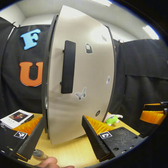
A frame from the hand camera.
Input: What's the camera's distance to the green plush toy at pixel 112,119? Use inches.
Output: Roughly 22.6 inches from the viewpoint.
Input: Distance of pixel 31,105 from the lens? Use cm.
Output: Approximately 62.1 centimeters.
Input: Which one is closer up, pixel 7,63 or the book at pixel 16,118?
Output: That's the book at pixel 16,118.
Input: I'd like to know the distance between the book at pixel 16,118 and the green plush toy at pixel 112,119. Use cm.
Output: Close to 78.8 centimeters.
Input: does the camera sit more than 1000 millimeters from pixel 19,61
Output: Nope.
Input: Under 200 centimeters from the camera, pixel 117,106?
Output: Yep.
